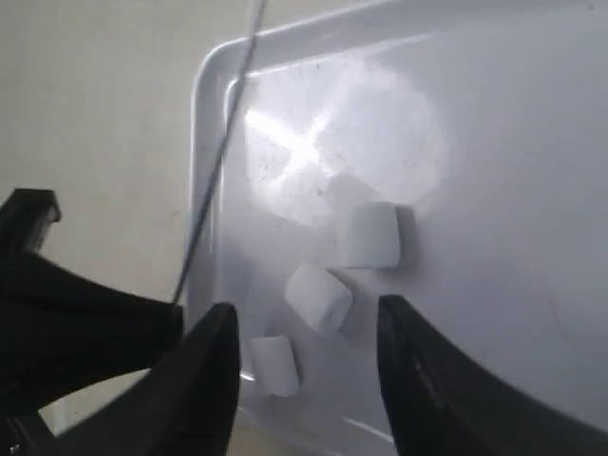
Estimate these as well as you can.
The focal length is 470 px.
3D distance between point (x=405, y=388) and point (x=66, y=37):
0.427 m.
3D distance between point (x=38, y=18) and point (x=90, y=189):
0.202 m.
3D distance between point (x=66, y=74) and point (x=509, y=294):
0.393 m.
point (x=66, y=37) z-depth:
0.408 m.
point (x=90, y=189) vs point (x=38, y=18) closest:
Point (x=90, y=189).
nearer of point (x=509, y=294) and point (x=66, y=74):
Point (x=509, y=294).
